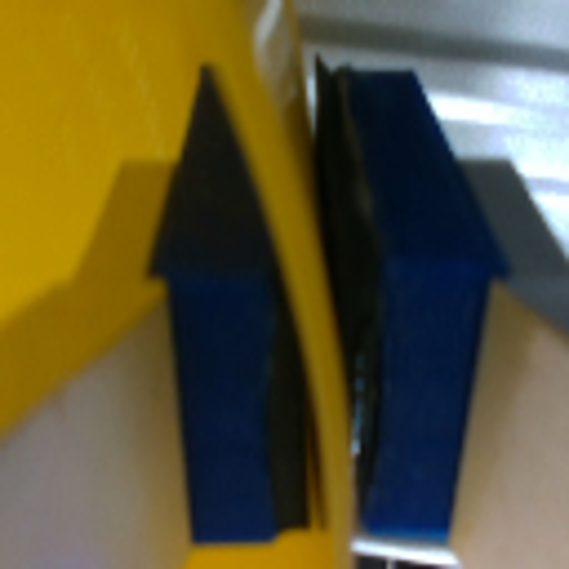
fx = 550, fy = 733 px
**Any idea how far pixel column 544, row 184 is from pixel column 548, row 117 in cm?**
2 cm

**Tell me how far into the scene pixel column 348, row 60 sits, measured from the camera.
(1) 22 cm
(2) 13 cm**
(1)

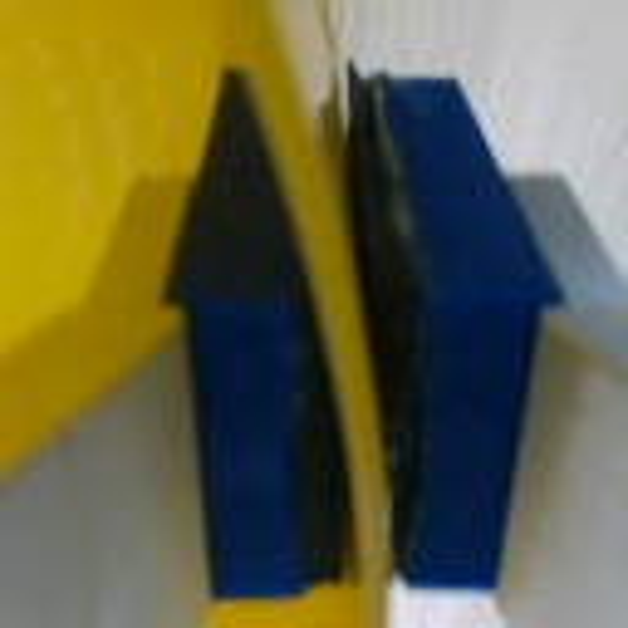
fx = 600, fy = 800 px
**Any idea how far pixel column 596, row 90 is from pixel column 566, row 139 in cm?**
2 cm

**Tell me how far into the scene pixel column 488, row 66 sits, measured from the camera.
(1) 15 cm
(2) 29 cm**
(2)

